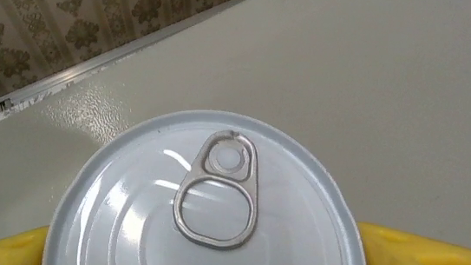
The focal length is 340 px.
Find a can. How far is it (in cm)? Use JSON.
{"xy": [203, 215], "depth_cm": 8.0}
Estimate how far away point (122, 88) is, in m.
0.19
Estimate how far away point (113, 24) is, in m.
0.69
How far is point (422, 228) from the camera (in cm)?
14.3
